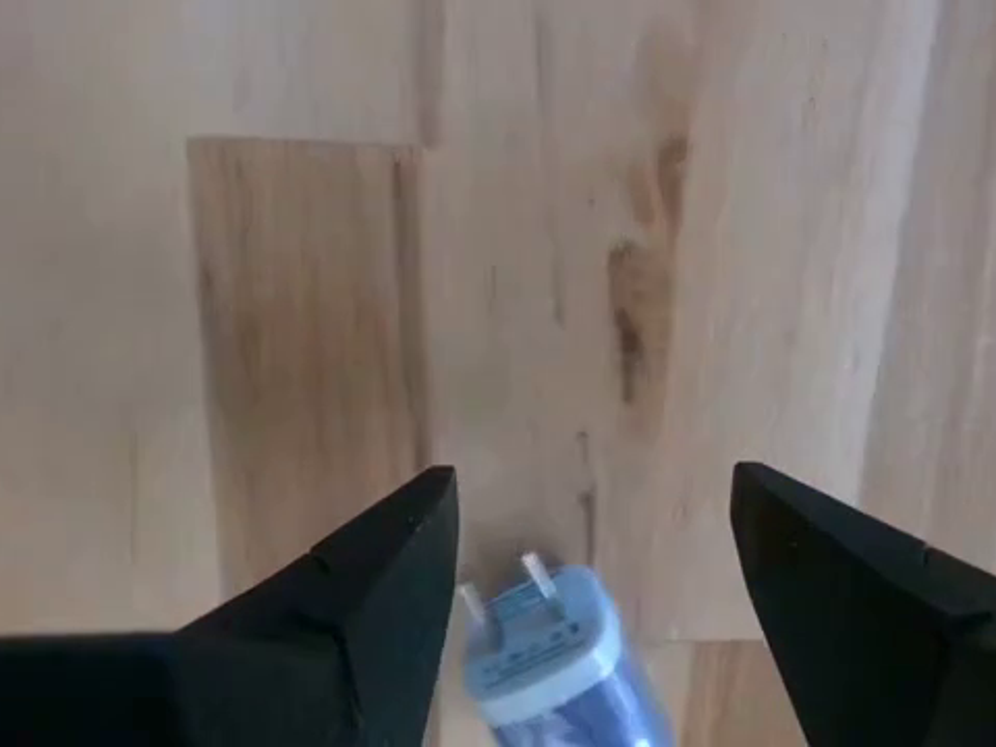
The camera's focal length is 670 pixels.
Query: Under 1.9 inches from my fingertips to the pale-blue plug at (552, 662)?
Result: Yes
